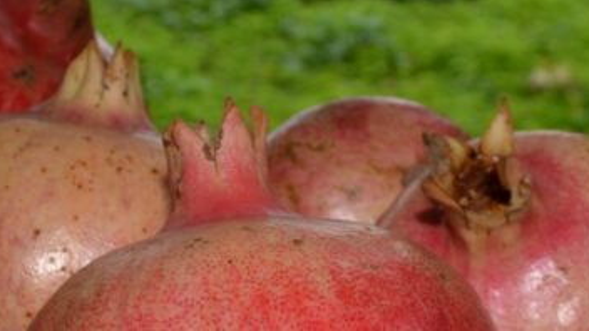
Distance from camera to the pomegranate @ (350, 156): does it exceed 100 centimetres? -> no
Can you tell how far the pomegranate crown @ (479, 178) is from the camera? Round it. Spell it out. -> sixty-four centimetres
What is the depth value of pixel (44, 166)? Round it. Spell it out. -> sixty-six centimetres
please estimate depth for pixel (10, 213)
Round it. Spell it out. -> sixty-six centimetres
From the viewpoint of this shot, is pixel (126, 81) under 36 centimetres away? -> no
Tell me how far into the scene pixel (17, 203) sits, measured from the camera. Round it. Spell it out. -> sixty-six centimetres
